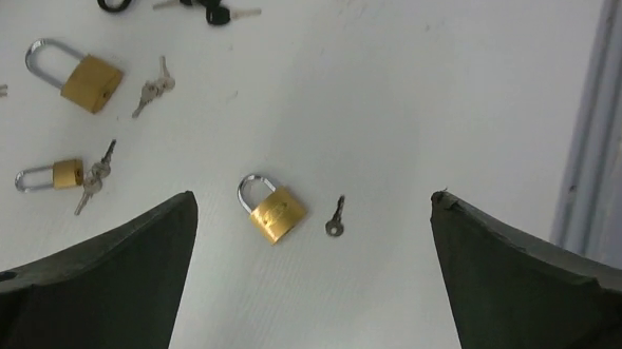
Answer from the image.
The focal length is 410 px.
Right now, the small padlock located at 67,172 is 15.3 in from the gripper tips.
